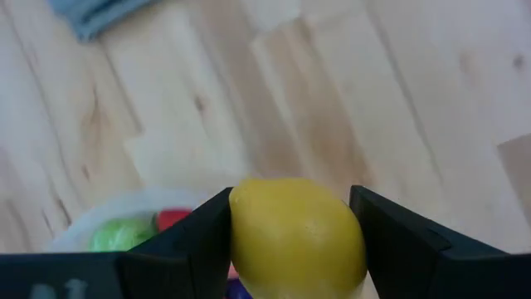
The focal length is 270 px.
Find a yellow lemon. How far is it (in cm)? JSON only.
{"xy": [298, 237], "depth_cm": 7.5}
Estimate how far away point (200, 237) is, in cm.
6.6
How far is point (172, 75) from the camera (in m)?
0.218
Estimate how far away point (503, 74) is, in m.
0.188
